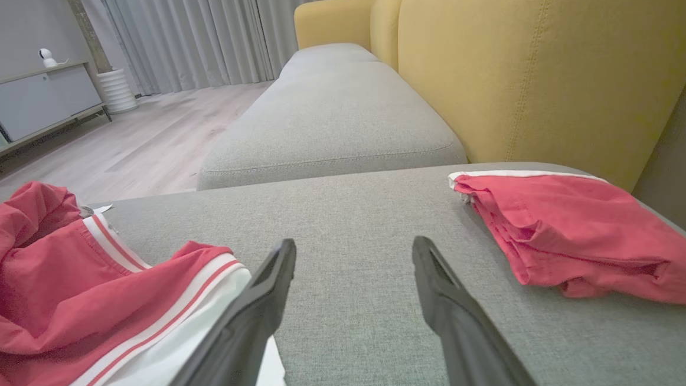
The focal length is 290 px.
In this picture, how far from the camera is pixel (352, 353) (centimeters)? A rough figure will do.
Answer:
17 centimeters
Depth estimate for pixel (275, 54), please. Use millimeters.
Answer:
3432 millimeters
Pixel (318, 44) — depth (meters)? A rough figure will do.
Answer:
2.65 meters
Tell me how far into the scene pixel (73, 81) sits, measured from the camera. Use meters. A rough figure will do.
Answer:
2.29 meters
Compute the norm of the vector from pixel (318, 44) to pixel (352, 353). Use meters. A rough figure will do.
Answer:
2.84 meters
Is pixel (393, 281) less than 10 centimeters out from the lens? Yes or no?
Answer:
no
